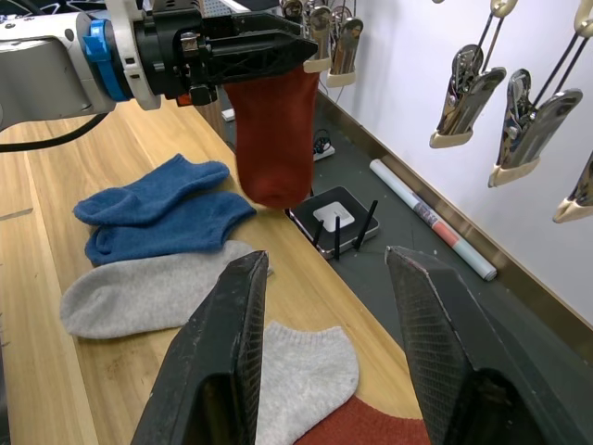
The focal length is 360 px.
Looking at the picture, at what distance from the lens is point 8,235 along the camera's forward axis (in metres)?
0.40

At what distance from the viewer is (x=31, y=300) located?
339 millimetres

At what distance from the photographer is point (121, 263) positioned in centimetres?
34.6

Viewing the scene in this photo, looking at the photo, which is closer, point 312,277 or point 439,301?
point 439,301

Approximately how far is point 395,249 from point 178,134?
1.623 ft

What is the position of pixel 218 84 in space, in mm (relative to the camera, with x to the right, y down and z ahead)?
(-53, -93, 242)

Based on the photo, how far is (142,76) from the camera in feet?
0.73

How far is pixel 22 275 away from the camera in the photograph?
359mm

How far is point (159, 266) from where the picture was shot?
0.36 metres

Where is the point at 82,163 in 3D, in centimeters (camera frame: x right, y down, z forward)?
(-29.2, -7.9, 48.5)

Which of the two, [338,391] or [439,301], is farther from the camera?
[338,391]

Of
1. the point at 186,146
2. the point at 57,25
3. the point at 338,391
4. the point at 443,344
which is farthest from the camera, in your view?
the point at 186,146

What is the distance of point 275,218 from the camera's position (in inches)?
16.71

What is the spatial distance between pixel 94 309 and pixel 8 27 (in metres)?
0.22

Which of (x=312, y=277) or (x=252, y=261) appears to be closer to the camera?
(x=252, y=261)

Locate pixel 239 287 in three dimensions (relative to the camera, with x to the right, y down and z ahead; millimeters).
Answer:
(-12, 14, 76)

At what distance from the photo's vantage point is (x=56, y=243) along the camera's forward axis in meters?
0.39

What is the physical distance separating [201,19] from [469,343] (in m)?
0.23

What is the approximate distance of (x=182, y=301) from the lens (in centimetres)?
34.2

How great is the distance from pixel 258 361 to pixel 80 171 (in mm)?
493

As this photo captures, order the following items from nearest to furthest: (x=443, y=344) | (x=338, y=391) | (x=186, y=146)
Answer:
(x=443, y=344) → (x=338, y=391) → (x=186, y=146)

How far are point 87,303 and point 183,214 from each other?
134mm

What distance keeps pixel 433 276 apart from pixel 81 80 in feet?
0.80
